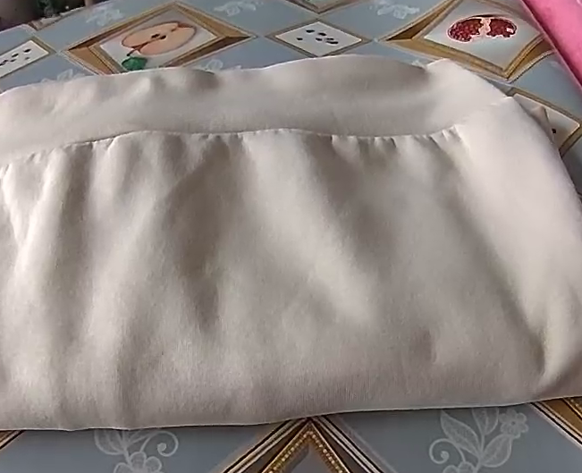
**Question:** Please report the distance between the lens and the point at (390, 463).
**Answer:** 20.8 cm.

**Question:** How far off is the point at (179, 167) from whoever took this picture?
**Answer:** 27.2 cm.

**Question:** How far is the point at (112, 302) to the point at (373, 100)?
**Answer:** 20.9 cm.

**Question:** Which one is farther, camera-wise: the point at (112, 302) or the point at (103, 120)?
**Answer:** The point at (103, 120).

**Question:** Seen from the camera, which is farther off, the point at (373, 100) or the point at (433, 321)?
**Answer:** The point at (373, 100).

**Question:** Could you tell me how far apart the point at (397, 223) and the point at (179, 167) really are?
**Answer:** 11.0 cm.

